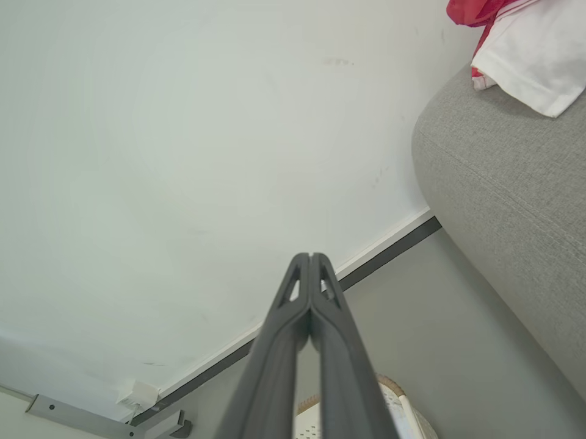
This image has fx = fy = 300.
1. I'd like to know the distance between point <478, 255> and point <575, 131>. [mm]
About 156 mm, straight-line.
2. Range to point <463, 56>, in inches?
Depth: 20.1 in.
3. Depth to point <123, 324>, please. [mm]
796 mm.
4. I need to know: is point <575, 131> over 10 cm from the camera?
yes
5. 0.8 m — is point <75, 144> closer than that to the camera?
yes
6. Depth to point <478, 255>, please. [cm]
Roughly 31.8 cm.
